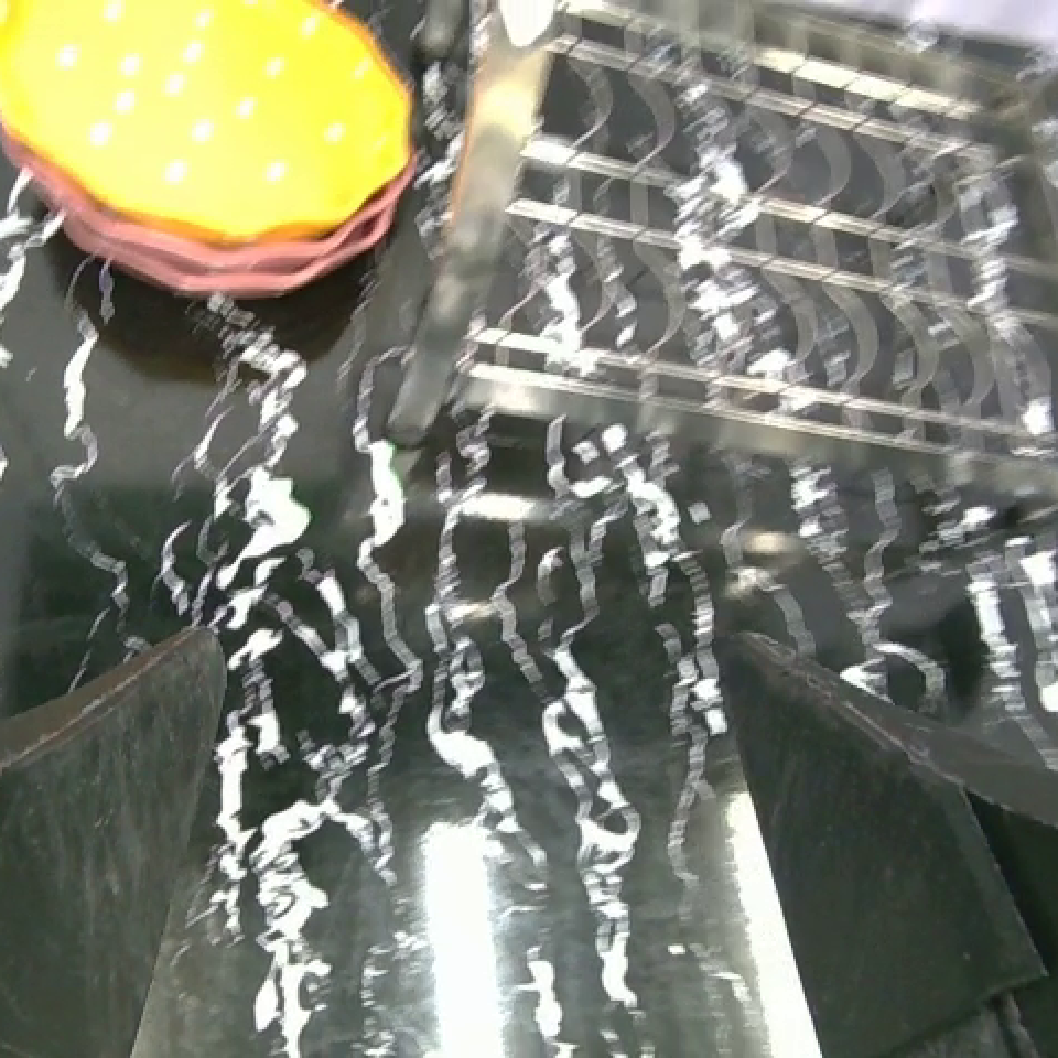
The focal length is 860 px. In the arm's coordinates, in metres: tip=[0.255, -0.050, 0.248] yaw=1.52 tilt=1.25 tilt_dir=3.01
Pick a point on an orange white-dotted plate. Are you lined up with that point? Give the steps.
Orange white-dotted plate: pixel (214, 120)
Where the gripper would land, going straight down: (345, 781)
Offset right in the image ≈ -0.089 m
Offset up in the image ≈ 0.300 m
Image right, in the arm's axes = (cos(yaw), sin(yaw)) = (cos(1.52), sin(1.52)) = (0.051, 0.999)
Image up, in the arm's axes = (-sin(yaw), cos(yaw)) = (-0.999, 0.051)
Move = offset right * image right + offset up * image up = -0.089 * (0.051, 0.999) + 0.300 * (-0.999, 0.051) = (-0.304, -0.074) m
Target = tip + move = (0.255, -0.050) + (-0.304, -0.074) = (-0.049, -0.124) m
Length of the move = sqrt((-0.304)^2 + (-0.074)^2) = 0.313 m
Lined up (within 0.02 m)? 0.313 >= 0.02, so no
